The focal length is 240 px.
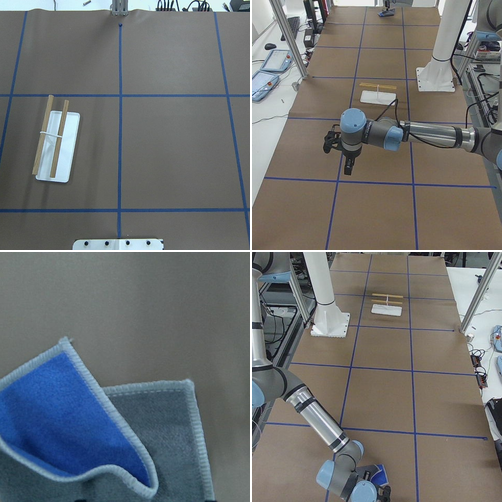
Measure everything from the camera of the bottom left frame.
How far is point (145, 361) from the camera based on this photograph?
0.525 ft

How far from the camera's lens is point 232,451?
0.161 metres

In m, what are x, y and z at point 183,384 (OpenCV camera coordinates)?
(0.037, 0.005, 0.152)

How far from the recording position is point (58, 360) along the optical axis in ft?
0.527

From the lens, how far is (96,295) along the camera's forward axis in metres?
0.159

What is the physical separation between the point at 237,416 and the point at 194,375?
0.039 m

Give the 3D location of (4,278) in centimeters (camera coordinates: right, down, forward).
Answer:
(-8.3, -6.7, 16.5)

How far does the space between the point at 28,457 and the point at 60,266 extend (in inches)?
4.85

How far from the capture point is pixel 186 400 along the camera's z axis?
0.502 ft

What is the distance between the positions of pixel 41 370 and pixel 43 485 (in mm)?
77

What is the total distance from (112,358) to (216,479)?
0.357 ft

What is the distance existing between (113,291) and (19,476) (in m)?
0.137

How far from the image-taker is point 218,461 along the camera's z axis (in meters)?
0.163

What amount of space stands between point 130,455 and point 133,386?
4.5 cm

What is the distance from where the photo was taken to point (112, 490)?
14.5 centimetres

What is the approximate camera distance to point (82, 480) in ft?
0.482

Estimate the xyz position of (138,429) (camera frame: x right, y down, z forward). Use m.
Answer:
(0.009, 0.034, 0.158)

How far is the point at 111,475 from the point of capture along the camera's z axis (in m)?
0.146
